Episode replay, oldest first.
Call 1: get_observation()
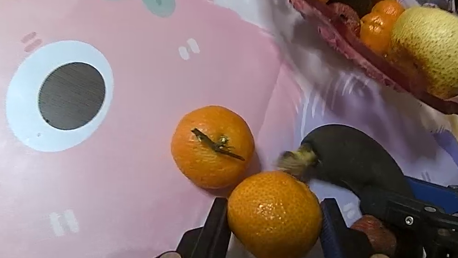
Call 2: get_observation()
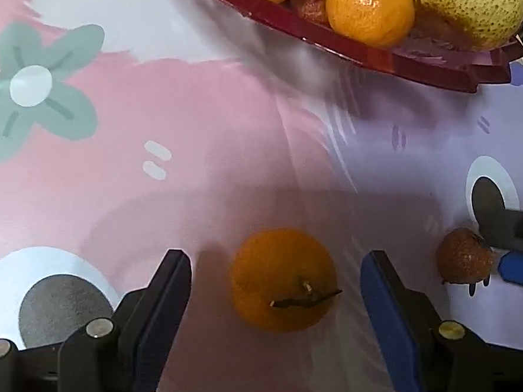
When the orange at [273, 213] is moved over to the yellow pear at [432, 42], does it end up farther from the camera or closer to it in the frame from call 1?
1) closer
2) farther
2
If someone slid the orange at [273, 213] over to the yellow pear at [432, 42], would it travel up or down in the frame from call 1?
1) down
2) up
2
